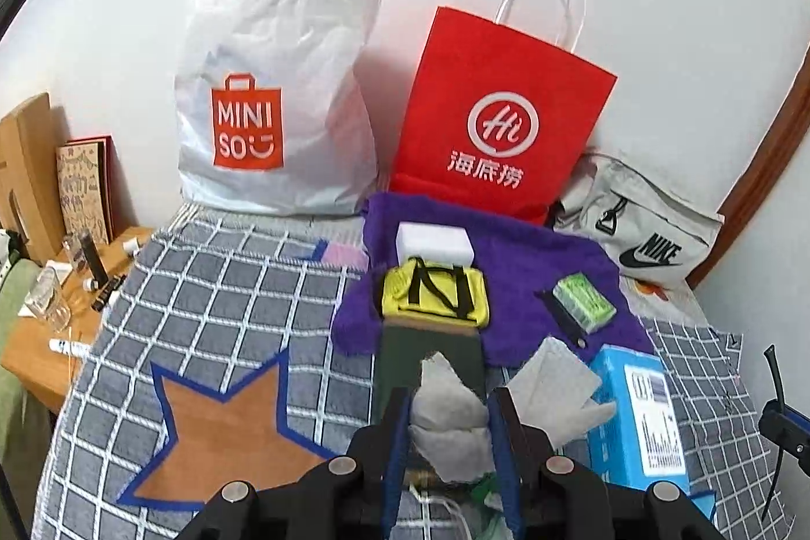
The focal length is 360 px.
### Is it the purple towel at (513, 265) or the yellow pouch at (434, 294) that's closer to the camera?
The yellow pouch.

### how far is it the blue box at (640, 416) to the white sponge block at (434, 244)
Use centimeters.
27.1 cm.

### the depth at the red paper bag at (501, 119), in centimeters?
37.3 cm.

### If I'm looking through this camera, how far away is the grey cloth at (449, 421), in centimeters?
11.3 cm.

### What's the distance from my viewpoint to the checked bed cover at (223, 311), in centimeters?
28.5 cm.

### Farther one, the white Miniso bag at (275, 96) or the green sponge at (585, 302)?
The green sponge.

